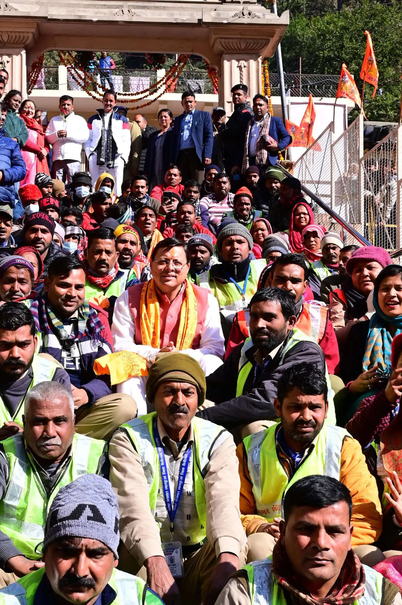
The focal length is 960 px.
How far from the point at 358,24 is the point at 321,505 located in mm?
44236

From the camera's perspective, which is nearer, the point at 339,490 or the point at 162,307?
the point at 339,490

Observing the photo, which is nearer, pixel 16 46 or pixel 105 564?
pixel 105 564

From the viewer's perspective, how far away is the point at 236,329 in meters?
6.12

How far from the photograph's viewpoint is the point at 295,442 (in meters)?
4.27

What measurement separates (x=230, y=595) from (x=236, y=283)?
435 cm

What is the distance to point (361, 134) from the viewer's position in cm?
1340

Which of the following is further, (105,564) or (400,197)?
(400,197)

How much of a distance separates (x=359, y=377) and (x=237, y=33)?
38.3 ft

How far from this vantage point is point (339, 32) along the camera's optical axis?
4563cm

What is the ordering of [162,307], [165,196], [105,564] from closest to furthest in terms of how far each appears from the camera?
[105,564] < [162,307] < [165,196]

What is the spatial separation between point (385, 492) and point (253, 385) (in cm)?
116

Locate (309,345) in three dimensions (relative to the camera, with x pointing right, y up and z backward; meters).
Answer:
(0.59, -0.24, -5.30)

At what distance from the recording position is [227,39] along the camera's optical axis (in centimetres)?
1619

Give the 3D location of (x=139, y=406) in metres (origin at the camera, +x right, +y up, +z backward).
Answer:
(-0.34, -0.58, -5.34)

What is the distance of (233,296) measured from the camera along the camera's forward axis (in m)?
7.36

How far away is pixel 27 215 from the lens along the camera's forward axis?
906 centimetres

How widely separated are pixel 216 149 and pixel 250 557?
10175mm

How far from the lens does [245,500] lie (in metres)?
4.50

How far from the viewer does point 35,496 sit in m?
3.94

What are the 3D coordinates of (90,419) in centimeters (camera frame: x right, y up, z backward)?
(-58, -62, -507)

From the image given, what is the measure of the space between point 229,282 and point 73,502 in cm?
441

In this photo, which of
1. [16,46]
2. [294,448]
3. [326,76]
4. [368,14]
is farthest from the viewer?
[368,14]
